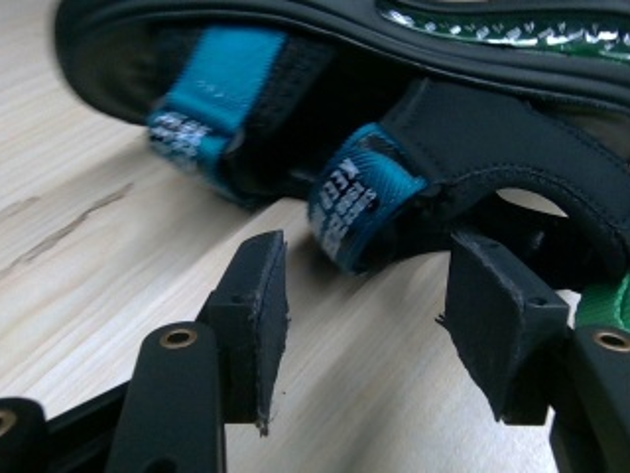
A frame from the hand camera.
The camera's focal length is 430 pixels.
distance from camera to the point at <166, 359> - 2.5 in.
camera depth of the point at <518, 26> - 4.6 in.
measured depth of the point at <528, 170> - 4.4 in.
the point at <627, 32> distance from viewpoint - 4.4 in.
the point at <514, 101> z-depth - 4.6 in.
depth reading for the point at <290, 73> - 5.0 in.
